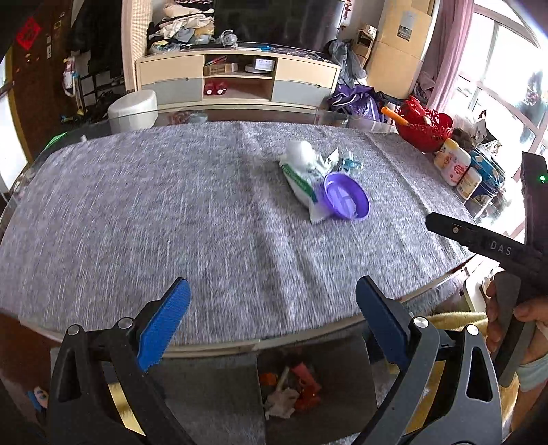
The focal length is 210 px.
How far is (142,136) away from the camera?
33.6 cm

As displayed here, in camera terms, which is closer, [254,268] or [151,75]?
[254,268]

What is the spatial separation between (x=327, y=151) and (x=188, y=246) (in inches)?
11.99

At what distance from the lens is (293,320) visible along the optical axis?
0.176m

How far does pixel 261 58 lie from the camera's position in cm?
117.3

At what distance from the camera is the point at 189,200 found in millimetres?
250

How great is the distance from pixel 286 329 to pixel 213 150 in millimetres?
289

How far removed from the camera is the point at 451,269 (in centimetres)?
24.0

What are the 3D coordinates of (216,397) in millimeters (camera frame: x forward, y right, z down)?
(369, -143, 438)

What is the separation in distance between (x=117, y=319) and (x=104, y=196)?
18.4cm

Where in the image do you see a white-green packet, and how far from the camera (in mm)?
(301, 181), 276 mm

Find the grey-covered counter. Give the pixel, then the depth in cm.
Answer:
(171,205), 24.0 cm

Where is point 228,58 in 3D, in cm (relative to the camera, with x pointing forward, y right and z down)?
(119.3, -34.2, -119.9)

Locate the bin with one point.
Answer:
(342, 386)

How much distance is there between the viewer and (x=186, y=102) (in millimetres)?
1264

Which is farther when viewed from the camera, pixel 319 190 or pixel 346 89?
pixel 346 89

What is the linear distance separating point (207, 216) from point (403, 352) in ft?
0.749

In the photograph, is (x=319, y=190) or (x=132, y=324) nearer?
(x=132, y=324)

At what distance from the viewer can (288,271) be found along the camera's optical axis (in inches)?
8.20

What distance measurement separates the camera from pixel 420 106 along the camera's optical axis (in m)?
0.516
